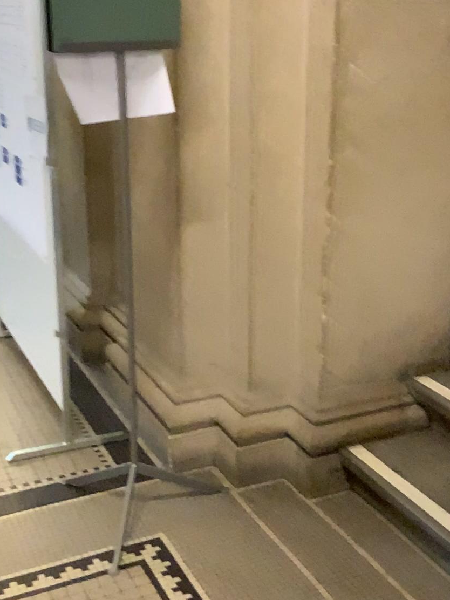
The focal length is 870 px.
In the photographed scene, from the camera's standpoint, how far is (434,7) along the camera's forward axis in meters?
2.59

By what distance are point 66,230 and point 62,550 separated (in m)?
1.00

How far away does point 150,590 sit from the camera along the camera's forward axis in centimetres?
238

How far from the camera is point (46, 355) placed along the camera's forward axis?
318 centimetres

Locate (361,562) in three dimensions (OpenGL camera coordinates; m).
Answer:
(0.39, -0.75, -2.49)

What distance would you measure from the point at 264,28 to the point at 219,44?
0.14 meters

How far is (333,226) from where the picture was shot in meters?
2.70

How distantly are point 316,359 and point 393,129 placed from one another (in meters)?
0.80

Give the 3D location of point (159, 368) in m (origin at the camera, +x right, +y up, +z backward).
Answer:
(-0.23, -0.24, -3.01)

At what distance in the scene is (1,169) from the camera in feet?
11.9

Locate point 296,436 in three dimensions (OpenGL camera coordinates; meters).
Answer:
(0.24, -0.45, -2.88)

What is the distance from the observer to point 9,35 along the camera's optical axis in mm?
3285

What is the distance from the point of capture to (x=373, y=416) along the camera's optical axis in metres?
2.91

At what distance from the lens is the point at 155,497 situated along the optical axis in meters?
2.82

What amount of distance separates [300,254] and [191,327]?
448mm

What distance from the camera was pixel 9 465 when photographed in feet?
9.84
